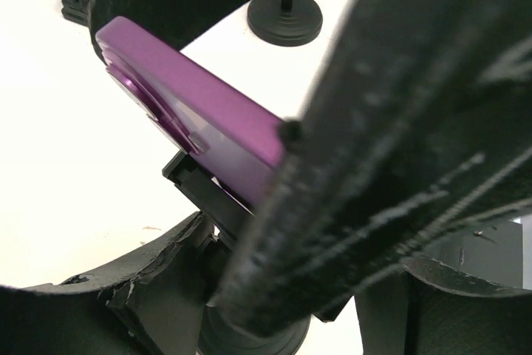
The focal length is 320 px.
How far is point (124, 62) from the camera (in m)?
0.067
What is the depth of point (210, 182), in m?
0.109
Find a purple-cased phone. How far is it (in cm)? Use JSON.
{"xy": [213, 121], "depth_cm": 5.7}
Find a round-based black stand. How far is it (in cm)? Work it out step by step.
Pixel: (284, 21)
Edge pixels: (248, 23), (321, 23)
Size in pixels = 321 - 248 = 73 px
Actual size ~ 10.5 cm
Depth = focal length * actual size / size in pixels = 320 * 10.5 / 73 = 46.0 cm
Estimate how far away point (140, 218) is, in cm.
32.5
